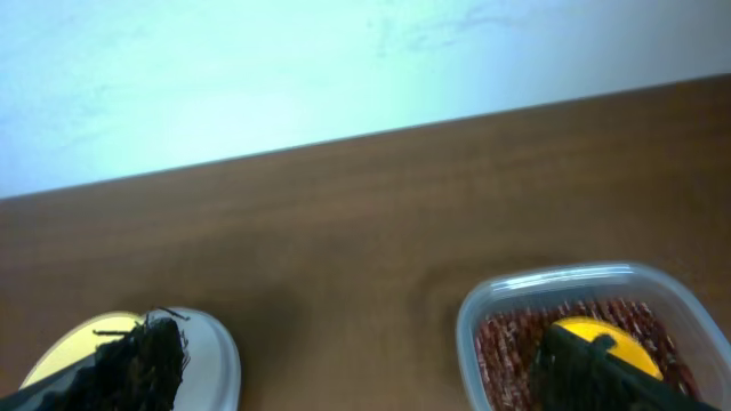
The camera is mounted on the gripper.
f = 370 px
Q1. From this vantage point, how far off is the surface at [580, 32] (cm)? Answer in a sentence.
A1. From where the picture was taken, the surface at [580, 32] is about 43.4cm away.

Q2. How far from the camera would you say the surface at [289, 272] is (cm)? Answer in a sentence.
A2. The distance from the camera to the surface at [289, 272] is 41.0cm.

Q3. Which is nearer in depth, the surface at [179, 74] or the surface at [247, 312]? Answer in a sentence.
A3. Out of the surface at [179, 74] and the surface at [247, 312], closest to the camera is the surface at [247, 312].

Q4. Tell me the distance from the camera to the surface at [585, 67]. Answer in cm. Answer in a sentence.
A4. The range from the camera to the surface at [585, 67] is 46.9cm.

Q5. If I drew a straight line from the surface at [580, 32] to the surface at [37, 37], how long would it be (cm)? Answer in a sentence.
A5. The segment joining the surface at [580, 32] and the surface at [37, 37] has a length of 62.9cm.

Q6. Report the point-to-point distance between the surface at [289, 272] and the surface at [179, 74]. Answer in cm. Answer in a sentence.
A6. As the crow flies, the surface at [289, 272] to the surface at [179, 74] is 28.3cm.

